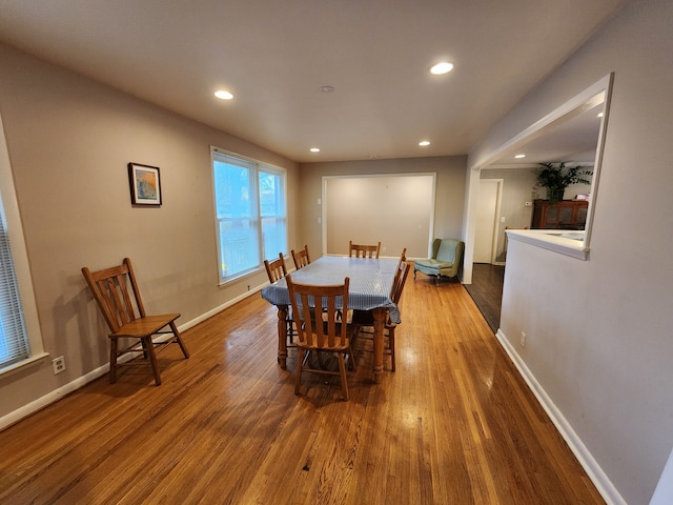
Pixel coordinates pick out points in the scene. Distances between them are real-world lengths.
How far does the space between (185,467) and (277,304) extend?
3.73ft

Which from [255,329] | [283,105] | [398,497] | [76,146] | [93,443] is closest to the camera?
[398,497]

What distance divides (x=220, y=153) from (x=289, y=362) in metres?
2.72

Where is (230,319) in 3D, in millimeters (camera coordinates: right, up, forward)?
(-1322, -835, 3416)

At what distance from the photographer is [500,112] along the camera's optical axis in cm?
275

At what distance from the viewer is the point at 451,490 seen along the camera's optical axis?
134cm

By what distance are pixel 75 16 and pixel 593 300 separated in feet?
10.1

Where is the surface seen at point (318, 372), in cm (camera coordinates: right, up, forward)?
(-14, -93, 211)

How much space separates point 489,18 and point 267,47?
4.06ft

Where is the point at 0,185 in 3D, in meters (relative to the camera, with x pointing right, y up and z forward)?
(-2.03, 0.40, 1.65)

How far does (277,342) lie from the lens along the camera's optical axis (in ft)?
9.45

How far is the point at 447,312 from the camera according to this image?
11.9 feet

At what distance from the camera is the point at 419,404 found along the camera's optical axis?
1943 millimetres

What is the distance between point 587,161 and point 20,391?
8.44 m

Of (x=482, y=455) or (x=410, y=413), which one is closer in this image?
(x=482, y=455)

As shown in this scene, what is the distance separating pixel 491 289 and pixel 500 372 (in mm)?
2595

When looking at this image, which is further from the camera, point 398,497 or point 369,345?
point 369,345

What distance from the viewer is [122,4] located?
1312 mm

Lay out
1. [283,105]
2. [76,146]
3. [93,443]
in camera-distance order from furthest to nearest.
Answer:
1. [283,105]
2. [76,146]
3. [93,443]

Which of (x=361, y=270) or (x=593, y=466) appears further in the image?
(x=361, y=270)

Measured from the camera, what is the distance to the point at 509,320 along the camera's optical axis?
8.86 ft

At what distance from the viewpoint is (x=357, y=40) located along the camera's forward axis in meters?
1.59

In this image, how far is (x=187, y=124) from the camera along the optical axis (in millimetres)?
3000
